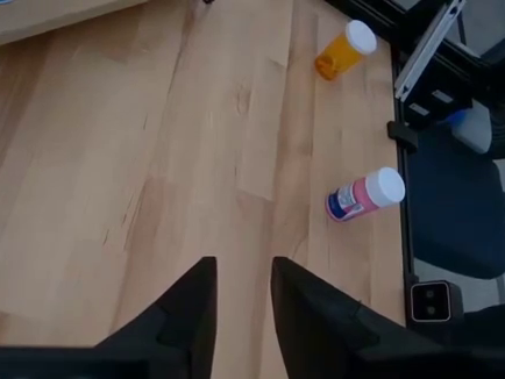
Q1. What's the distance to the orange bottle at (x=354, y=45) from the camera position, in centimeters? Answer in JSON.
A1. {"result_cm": 45.1}

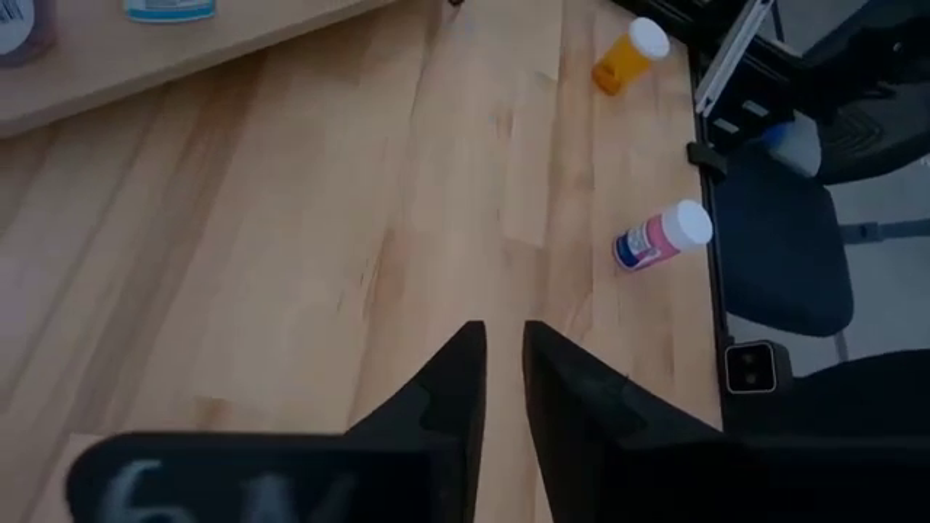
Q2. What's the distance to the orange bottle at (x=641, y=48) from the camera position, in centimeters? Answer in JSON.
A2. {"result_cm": 44.8}

